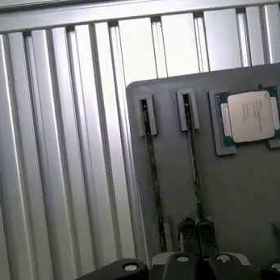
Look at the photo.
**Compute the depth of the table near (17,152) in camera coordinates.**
305 millimeters.

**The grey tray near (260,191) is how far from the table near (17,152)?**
226 millimeters.

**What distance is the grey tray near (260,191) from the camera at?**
280 millimeters.

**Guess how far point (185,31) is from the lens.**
290 millimeters.

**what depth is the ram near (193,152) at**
268 millimeters.

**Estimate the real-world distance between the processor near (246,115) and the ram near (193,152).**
56 millimeters.

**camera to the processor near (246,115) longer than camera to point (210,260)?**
Yep.

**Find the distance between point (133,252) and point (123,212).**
39 millimeters.

